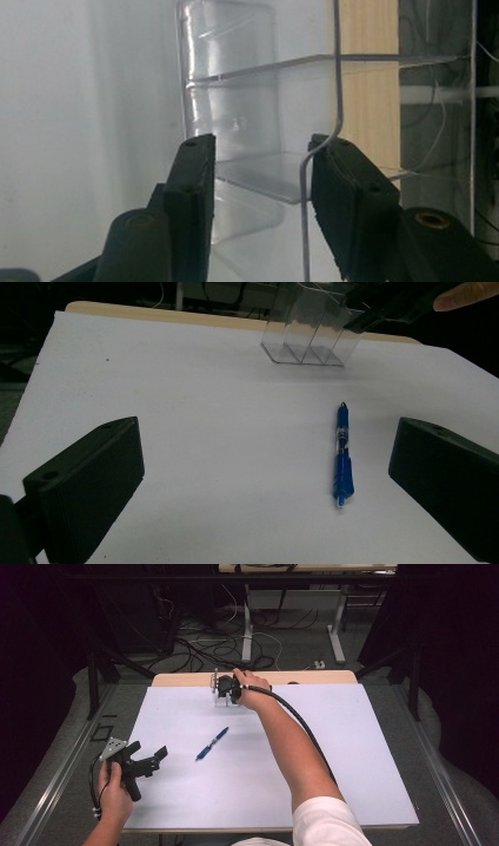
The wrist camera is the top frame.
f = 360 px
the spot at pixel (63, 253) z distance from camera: 6 inches
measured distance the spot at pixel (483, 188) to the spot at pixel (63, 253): 74 inches
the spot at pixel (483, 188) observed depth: 65 inches
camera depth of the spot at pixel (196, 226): 3 inches
